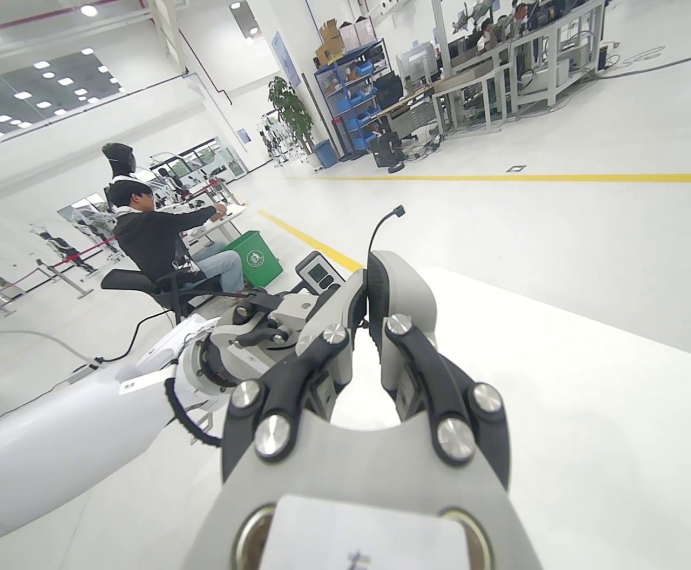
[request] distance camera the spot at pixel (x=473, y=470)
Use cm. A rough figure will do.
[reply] Maybe 5 centimetres.
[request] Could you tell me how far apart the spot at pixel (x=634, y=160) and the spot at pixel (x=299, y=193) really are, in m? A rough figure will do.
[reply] My estimate is 4.30 metres.
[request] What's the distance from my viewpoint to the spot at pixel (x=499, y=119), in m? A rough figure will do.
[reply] Around 3.24 metres.
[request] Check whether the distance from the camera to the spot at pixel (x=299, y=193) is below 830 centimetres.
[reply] Yes.
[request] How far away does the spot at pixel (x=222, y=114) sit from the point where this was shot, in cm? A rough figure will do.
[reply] I'd say 590 centimetres.
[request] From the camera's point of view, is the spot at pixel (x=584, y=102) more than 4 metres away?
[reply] No.
